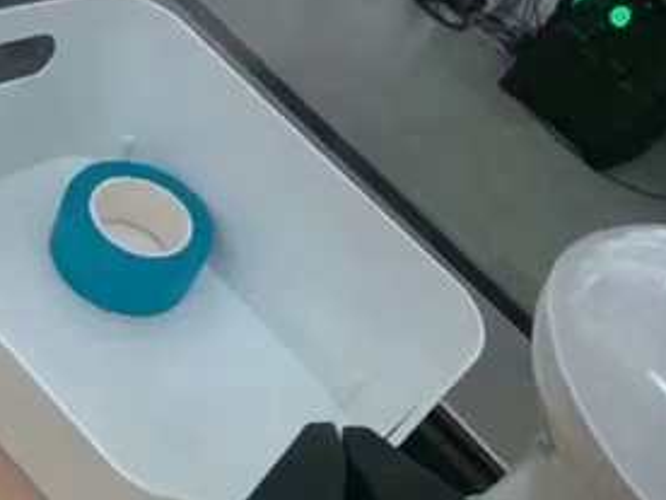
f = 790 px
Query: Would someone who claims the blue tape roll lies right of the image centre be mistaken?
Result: yes
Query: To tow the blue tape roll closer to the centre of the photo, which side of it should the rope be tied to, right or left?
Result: right
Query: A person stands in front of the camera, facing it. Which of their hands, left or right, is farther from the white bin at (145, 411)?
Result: left
